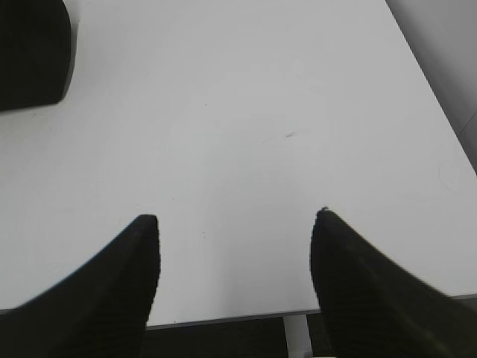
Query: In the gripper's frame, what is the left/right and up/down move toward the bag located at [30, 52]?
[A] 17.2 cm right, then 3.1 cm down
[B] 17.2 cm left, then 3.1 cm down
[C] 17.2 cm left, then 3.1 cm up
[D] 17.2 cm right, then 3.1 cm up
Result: [C] 17.2 cm left, then 3.1 cm up
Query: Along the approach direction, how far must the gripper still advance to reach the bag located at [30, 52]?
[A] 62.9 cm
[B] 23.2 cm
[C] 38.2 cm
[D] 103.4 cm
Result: [B] 23.2 cm
